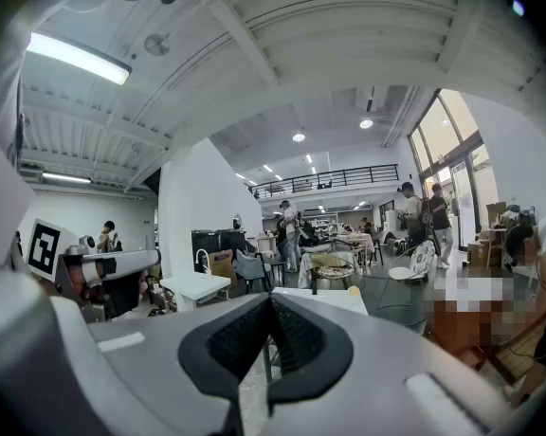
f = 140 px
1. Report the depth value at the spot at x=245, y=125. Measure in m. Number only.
5.76
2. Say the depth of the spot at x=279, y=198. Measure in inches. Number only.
279
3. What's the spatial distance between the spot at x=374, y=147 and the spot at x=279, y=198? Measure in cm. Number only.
532
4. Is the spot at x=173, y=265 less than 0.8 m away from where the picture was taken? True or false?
False
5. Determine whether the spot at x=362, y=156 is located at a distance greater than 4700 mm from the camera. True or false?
True
